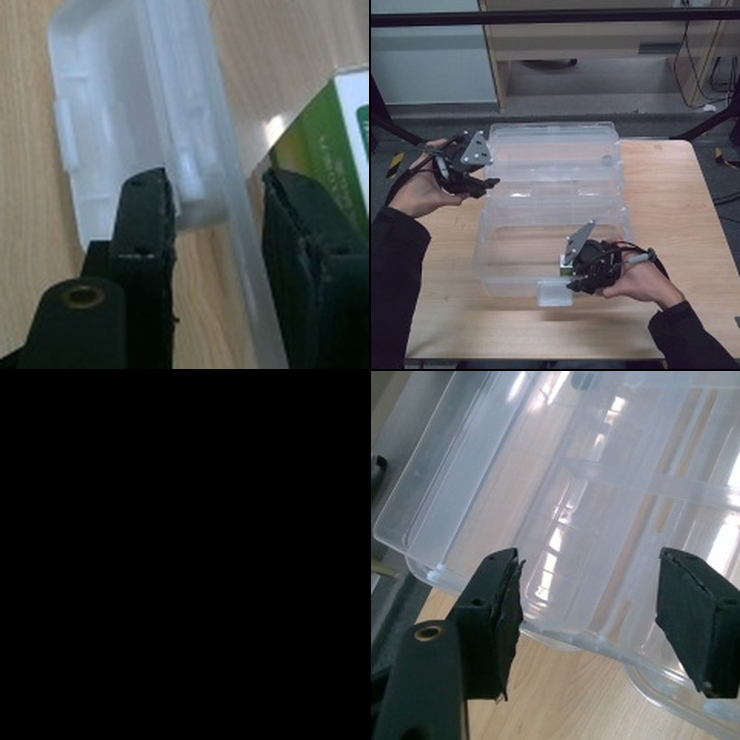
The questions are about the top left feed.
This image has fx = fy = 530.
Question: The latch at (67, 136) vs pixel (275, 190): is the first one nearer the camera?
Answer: No.

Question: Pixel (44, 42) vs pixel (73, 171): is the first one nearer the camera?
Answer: No.

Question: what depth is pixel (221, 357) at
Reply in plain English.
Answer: Measured from the camera, pixel (221, 357) is 182 mm away.

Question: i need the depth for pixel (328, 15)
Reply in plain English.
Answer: Pixel (328, 15) appears at a camera distance of 206 mm.

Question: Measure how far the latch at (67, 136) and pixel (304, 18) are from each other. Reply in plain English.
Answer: The actual distance between the latch at (67, 136) and pixel (304, 18) is close to 117 mm.

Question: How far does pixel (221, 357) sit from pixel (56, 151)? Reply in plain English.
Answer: Pixel (56, 151) and pixel (221, 357) are 94 mm apart.

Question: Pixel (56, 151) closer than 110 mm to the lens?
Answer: No.

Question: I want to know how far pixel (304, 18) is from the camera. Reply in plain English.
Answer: In this image, the depth of pixel (304, 18) is roughly 206 mm.

